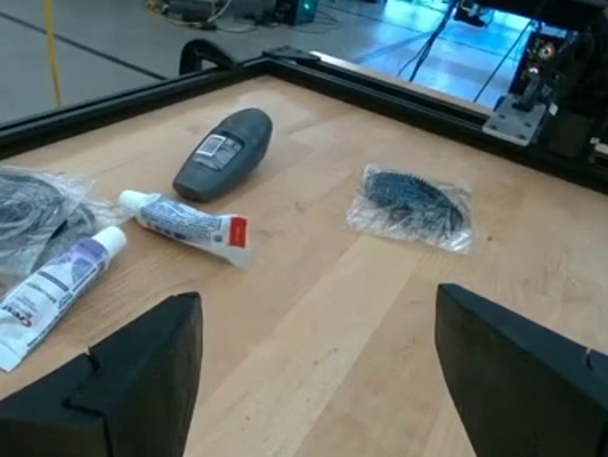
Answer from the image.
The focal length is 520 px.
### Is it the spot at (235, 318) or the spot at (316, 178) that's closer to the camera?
spot at (235, 318)

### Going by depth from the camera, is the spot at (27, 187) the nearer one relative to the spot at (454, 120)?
yes

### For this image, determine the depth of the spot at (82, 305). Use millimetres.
277

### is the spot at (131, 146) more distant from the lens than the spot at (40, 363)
yes

